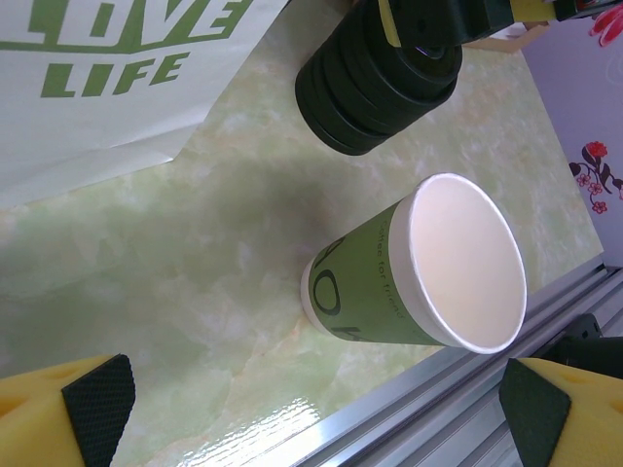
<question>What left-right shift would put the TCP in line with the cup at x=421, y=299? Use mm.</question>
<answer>The off-center distance of the cup at x=421, y=299 from the gripper centerline is 43 mm right.</answer>
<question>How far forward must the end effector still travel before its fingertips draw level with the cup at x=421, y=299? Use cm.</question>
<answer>Measured along the approach axis, the fingertips are short of the cup at x=421, y=299 by 5.7 cm.</answer>
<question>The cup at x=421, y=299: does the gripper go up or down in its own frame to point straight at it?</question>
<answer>For pointing at the cup at x=421, y=299, the required vertical shift in the gripper frame is down.</answer>
